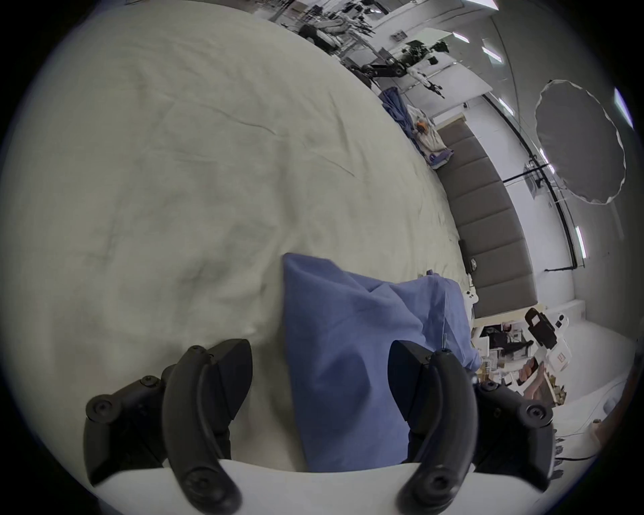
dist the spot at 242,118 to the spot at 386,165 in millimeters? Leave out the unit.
278

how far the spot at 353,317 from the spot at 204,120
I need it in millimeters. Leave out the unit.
189

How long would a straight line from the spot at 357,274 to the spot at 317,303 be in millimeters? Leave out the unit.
54

